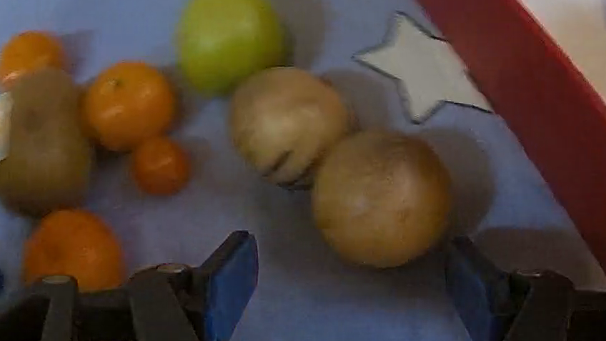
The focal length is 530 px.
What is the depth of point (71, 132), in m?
0.189
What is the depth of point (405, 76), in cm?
20.7
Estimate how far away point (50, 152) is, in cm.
17.7
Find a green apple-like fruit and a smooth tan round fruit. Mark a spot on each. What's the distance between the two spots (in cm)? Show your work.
Green apple-like fruit: at (230, 35), depth ≈ 19.2 cm
Smooth tan round fruit: at (380, 198), depth ≈ 14.8 cm
Offset in the image plane ≈ 7.5 cm
Depth offset = 19.2 − 14.8 = 4.4 cm
Distance = √(offset in the image plane² + depth offset²) = √(7.5² + 4.4²) = 8.7 cm
